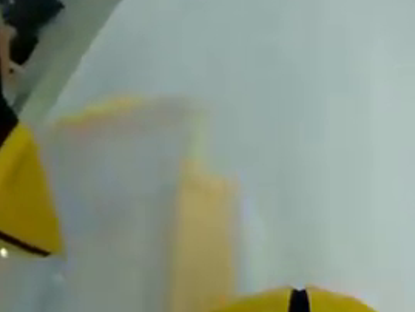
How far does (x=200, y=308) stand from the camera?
162mm

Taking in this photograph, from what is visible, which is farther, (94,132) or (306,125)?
(94,132)

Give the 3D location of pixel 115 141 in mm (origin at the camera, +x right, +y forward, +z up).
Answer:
(-80, 272, 12)

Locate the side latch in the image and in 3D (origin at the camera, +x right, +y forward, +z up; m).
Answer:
(201, 236), at (-0.005, 0.187, -0.047)

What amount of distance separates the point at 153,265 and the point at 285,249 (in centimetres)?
8.1

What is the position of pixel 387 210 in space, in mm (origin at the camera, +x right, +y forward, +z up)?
(93, 150, -30)

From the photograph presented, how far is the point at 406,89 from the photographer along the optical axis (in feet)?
0.617

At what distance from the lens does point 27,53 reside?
3.271 metres

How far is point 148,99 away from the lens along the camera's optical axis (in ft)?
0.945

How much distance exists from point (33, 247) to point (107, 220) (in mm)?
120

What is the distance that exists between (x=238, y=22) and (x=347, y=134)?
0.185 meters

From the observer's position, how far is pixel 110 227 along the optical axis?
0.719ft

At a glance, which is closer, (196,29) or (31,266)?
(31,266)

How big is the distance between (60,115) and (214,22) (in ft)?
0.655

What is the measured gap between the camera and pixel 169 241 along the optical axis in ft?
0.636

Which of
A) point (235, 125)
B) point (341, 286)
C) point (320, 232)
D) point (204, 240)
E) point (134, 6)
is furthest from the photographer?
point (134, 6)

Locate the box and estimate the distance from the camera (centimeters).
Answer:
(96, 253), 21.1 centimeters

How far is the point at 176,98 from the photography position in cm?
27.3

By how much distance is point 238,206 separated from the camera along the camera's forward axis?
0.189 meters
